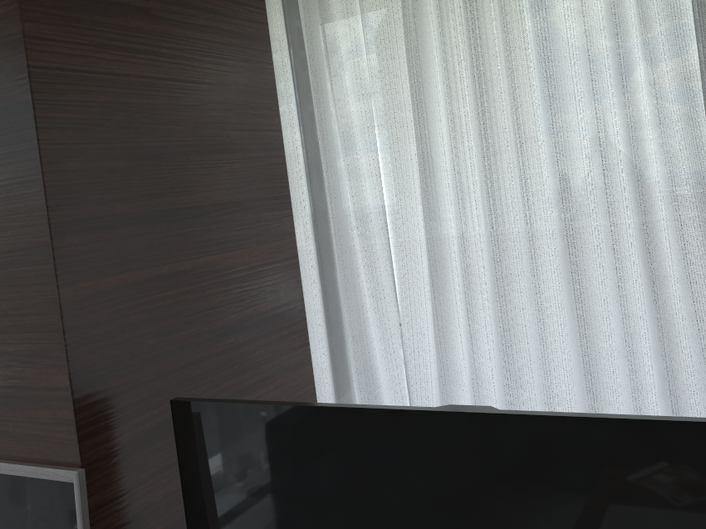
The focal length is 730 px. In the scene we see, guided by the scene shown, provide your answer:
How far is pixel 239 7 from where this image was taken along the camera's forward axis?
1886mm

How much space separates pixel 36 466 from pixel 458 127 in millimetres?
1684

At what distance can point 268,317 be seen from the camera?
1927 millimetres

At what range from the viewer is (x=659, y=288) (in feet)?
7.35

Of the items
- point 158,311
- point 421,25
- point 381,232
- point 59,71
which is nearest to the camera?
point 59,71

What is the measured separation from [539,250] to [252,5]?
1.22 metres

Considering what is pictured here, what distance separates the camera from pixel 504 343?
252cm

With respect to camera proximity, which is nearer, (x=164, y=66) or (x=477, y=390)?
(x=164, y=66)

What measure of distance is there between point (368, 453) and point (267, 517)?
0.88ft

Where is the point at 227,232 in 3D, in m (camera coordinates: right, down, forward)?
(-0.31, -0.08, 1.80)

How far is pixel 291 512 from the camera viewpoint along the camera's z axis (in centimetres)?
137

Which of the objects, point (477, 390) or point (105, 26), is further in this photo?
point (477, 390)

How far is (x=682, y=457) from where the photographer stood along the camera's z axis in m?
1.02

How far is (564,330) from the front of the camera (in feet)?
8.17

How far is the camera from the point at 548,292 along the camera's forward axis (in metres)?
2.47

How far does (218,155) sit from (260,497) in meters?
0.81

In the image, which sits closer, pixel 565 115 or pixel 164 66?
pixel 164 66

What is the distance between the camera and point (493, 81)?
244 centimetres

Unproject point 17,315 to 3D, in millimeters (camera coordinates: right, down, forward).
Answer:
(-653, 97, 1443)

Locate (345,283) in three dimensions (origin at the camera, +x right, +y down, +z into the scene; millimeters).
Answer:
(-30, 70, 2790)

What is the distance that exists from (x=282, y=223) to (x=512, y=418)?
3.39ft

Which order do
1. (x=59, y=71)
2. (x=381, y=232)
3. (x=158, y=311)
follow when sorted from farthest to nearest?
(x=381, y=232)
(x=158, y=311)
(x=59, y=71)

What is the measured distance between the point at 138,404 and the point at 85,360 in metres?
0.16
